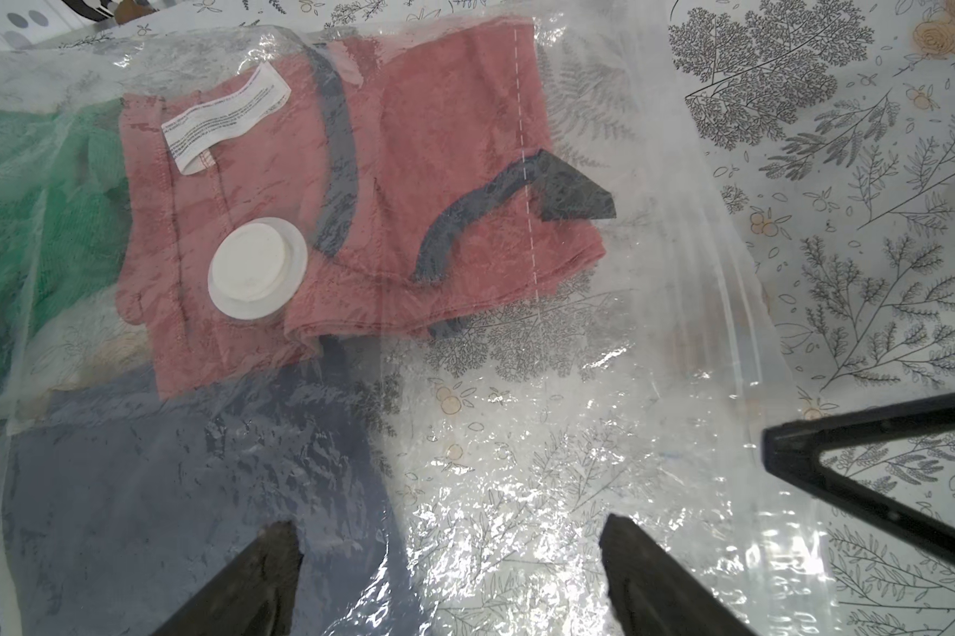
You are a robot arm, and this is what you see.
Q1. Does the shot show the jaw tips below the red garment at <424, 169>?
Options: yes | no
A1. yes

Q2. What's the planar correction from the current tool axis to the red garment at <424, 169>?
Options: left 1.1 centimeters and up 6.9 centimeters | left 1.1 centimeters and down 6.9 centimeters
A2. left 1.1 centimeters and up 6.9 centimeters

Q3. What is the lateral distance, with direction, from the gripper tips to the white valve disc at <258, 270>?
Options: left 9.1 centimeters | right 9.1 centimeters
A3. left 9.1 centimeters

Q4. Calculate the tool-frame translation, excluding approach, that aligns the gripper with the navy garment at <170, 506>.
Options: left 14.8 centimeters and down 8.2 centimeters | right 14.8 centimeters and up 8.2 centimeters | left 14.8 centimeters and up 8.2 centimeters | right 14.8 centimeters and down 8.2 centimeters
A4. left 14.8 centimeters and down 8.2 centimeters

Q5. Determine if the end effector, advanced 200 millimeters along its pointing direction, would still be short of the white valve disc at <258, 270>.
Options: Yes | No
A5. No

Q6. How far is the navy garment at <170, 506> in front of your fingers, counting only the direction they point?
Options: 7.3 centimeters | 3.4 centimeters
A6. 7.3 centimeters

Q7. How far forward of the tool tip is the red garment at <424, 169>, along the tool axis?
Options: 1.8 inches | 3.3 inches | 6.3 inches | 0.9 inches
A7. 6.3 inches

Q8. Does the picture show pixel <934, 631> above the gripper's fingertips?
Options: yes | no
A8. no

